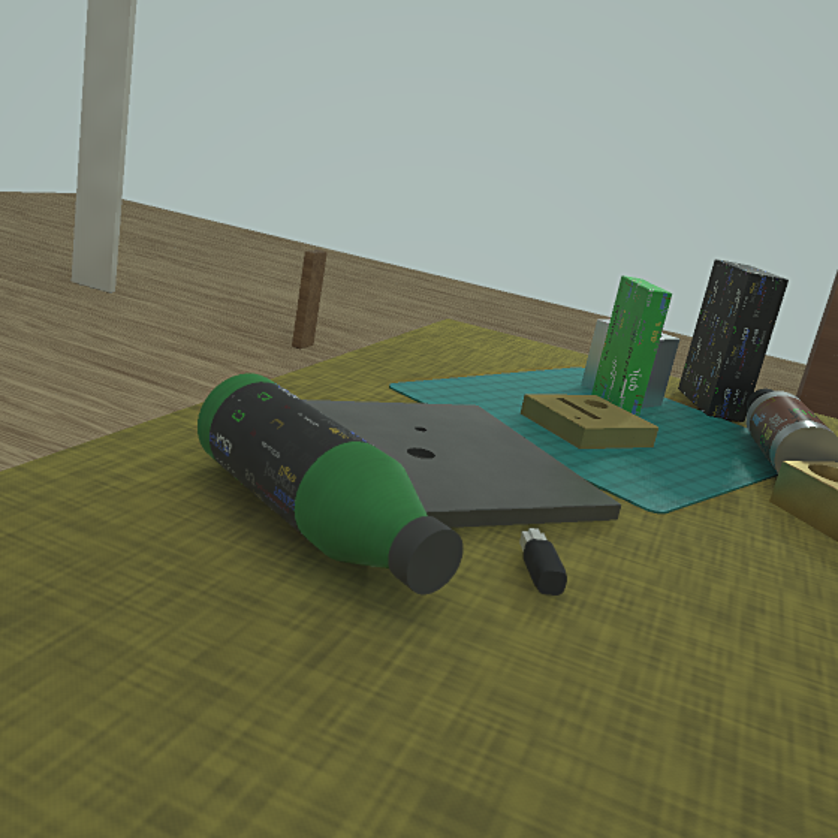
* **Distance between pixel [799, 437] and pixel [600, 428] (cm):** 14 cm
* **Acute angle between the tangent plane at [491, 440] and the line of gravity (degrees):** 90°
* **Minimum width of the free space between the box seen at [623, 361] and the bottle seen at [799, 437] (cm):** 9 cm
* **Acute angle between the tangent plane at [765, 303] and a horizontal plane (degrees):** 90°
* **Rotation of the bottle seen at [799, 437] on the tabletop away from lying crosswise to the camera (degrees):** 81°
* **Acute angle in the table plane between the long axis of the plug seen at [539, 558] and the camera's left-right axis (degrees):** 85°
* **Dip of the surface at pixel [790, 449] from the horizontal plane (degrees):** 90°
